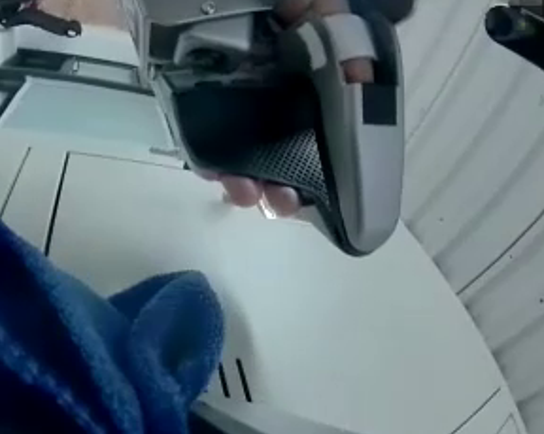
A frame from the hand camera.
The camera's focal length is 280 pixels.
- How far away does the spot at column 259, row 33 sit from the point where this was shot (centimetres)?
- Estimated at 12.6 centimetres.
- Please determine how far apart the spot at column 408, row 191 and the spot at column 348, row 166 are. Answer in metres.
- Close to 1.588 metres.
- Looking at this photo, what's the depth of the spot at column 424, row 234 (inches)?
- The camera is 57.4 inches from the spot at column 424, row 234.
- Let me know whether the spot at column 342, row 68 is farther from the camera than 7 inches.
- no
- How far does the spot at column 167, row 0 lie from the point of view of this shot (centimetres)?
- Depth: 8.9 centimetres.
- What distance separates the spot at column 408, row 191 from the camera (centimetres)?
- Close to 155.6 centimetres.
